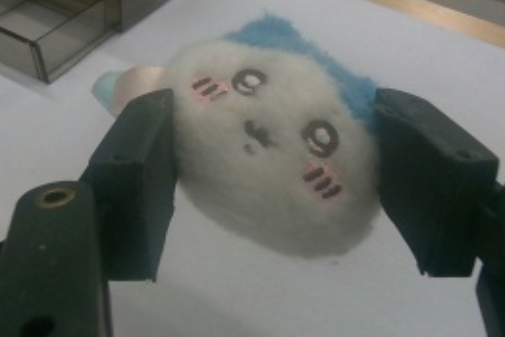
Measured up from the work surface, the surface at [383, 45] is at 0.000 m.
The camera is 0.180 m above the work surface.
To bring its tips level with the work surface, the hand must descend 0.100 m.
